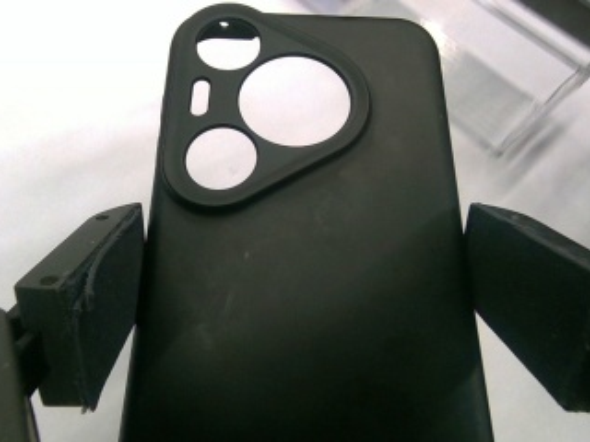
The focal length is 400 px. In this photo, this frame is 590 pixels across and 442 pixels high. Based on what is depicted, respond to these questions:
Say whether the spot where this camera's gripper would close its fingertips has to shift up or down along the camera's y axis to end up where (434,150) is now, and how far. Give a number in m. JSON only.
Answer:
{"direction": "up", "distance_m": 0.019}

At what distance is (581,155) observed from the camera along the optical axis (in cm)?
31.8

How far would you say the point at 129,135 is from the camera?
0.208 metres

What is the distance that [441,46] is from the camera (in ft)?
1.116

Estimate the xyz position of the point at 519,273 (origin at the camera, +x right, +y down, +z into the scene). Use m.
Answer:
(0.042, 0.010, 0.080)

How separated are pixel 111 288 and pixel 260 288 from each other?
0.030 meters

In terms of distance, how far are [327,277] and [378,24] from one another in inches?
2.74

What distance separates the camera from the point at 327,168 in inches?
3.69

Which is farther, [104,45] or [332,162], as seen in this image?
[104,45]

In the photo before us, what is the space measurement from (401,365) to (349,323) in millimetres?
13

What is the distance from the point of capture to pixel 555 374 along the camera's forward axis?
0.073m

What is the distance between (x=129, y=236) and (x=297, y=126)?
0.181 meters

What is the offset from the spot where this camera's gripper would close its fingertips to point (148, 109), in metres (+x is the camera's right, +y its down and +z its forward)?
(-0.084, -0.065, 0.108)

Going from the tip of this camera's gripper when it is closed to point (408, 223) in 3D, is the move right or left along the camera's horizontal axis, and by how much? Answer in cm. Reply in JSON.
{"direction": "right", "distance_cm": 2.5}

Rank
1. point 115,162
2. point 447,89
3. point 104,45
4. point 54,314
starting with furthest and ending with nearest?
1. point 447,89
2. point 104,45
3. point 115,162
4. point 54,314

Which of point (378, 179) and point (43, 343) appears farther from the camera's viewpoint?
point (378, 179)

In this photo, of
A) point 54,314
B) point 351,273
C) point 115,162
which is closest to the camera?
point 54,314

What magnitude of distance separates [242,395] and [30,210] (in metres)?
0.148

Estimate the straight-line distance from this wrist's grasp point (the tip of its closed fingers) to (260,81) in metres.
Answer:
0.176

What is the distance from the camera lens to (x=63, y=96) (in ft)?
0.683

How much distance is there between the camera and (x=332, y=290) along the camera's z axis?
8.6 cm

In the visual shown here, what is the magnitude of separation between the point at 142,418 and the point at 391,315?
2.14 inches

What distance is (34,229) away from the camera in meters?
0.167

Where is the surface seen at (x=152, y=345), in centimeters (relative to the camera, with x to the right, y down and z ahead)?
(-2.9, 2.5, 7.9)

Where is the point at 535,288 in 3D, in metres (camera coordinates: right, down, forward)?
(0.043, 0.012, 0.076)

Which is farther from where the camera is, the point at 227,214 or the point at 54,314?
the point at 227,214

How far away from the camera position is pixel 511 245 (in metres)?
0.081
